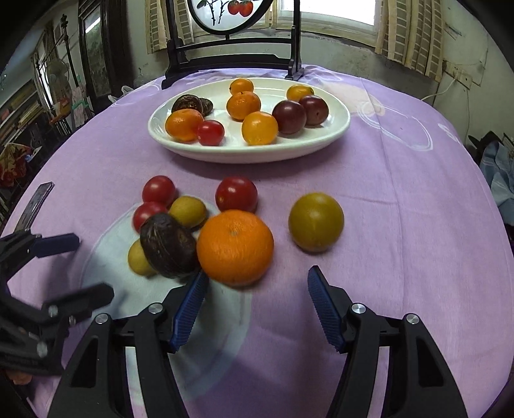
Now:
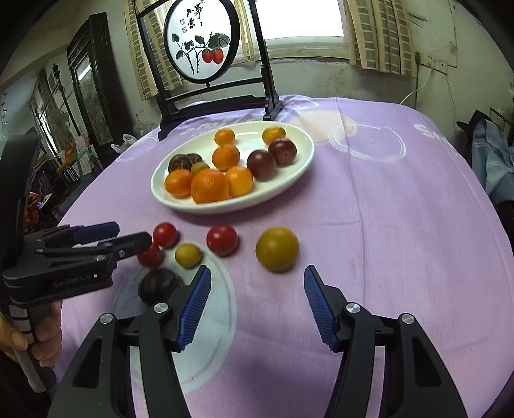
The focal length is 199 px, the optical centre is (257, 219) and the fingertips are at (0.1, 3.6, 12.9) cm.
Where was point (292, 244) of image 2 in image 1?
[338, 217]
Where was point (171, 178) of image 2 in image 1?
[175, 117]
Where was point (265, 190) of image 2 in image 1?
[293, 145]
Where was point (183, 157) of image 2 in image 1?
[192, 98]
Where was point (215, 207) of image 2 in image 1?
[230, 153]
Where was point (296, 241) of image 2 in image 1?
[341, 214]
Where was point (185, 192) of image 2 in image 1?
[190, 136]
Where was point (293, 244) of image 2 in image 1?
[339, 218]
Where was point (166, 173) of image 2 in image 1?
[169, 113]
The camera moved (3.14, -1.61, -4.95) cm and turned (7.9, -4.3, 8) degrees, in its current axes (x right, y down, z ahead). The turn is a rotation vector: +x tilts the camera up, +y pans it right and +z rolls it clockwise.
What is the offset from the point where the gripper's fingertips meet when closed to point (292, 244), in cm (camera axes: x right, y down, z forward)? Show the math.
In image 1: (338, 217)
Lens distortion: small
Without the rotation = (338, 217) rotated by (-7.9, 4.3, -8) degrees = (357, 232)
Disparity in x = 357 - 292 = 65 px
Pixels from centre = 357 - 257 = 100 px
Depth = (focal length × move right - pixels from centre × move ahead) / disparity = (199 × 3.14 - 100 × (-4.95)) / 65 = (624.86 - (-495)) / 65 = 1119.86 / 65 = 17.2 cm
Right of the camera = (x - centre x) × depth / focal length = (292 - 257) × 17.2 / 199 = 3.0 cm
Down from the camera = (y - centre y) × depth / focal length = (244 - 219) × 17.2 / 199 = 2.2 cm
Offset = (right, down, depth) - fingertips = (3.0, 2.2, 17.2) - (0.1, 3.6, 12.9) = (2.9, -1.4, 4.3) cm
Between the fingers? no
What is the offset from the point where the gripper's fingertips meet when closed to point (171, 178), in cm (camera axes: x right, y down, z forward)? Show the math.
In image 1: (175, 117)
Lens distortion: too large to triangulate
Estimated depth ≈ 25.2 cm
Right of the camera ≈ -12.0 cm
Down from the camera ≈ -5.6 cm
Offset = (right, down, depth) - fingertips = (-12.0, -5.6, 25.2) - (0.1, 3.6, 12.9) = (-12.1, -9.2, 12.3) cm
Between the fingers? no
